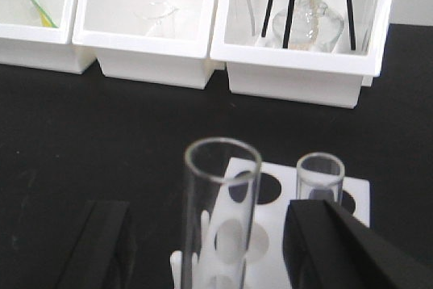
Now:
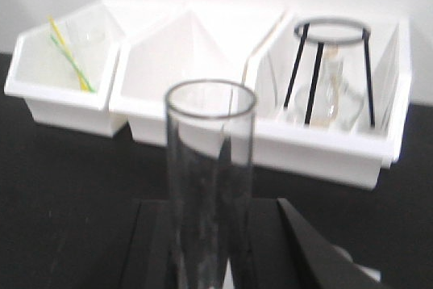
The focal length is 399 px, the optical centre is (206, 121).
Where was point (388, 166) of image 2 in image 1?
[368, 84]
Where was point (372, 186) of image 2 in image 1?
[353, 104]
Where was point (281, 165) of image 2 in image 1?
[259, 93]
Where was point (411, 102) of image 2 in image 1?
[392, 22]
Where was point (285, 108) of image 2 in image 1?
[263, 35]
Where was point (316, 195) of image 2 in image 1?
[296, 120]
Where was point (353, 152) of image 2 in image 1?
[333, 71]
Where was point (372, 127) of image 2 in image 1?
[352, 48]
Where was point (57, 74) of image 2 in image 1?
[15, 10]
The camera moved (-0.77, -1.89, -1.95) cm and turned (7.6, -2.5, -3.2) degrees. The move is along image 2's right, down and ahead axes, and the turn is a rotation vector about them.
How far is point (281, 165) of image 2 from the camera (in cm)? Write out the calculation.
Match in image 1: (259, 93)
Lens distortion: small
With the camera's turn undone = (259, 93) rotated by (-7.6, 2.5, 3.2) degrees = (277, 149)
Shift in y = 149 − 165 = -16 px
Pixels from centre = 149 − 121 = 28 px
Depth = (focal length × move down − pixels from centre × move ahead) / shift = (399 × (-1.89) − 28 × (-1.95)) / (-16) = (-754.11 − (-54.6)) / (-16) = -699.51 / (-16) = 43.7 cm
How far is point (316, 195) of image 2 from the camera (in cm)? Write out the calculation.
Match in image 1: (296, 120)
Lens distortion: small
With the camera's turn undone = (296, 120) rotated by (-7.6, 2.5, 3.2) degrees = (314, 179)
Shift in y = 179 − 195 = -16 px
Pixels from centre = 179 − 121 = 58 px
Depth = (focal length × move down − pixels from centre × move ahead) / shift = (399 × (-1.89) − 58 × (-1.95)) / (-16) = (-754.11 − (-113.1)) / (-16) = -641.01 / (-16) = 40.1 cm
